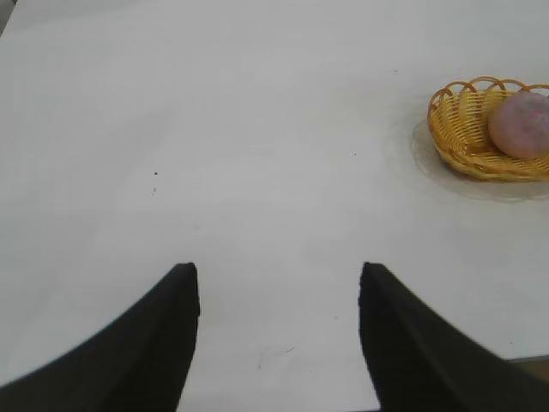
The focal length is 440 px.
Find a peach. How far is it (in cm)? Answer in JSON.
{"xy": [521, 125], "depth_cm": 39.1}
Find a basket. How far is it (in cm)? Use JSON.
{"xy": [455, 137], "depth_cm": 42.0}
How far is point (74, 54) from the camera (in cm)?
49.7
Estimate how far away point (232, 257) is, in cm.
36.0
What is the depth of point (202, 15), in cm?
55.0
